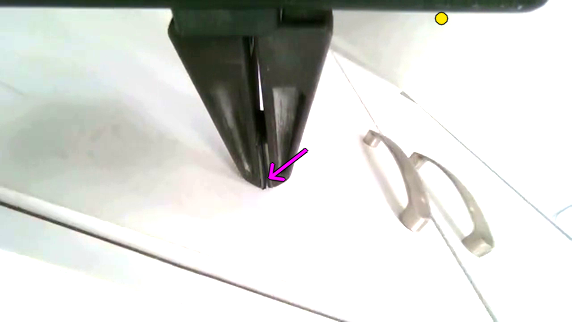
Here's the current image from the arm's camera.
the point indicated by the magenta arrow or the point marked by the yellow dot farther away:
The point marked by the yellow dot.
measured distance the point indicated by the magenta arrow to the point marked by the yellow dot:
75.7 cm.
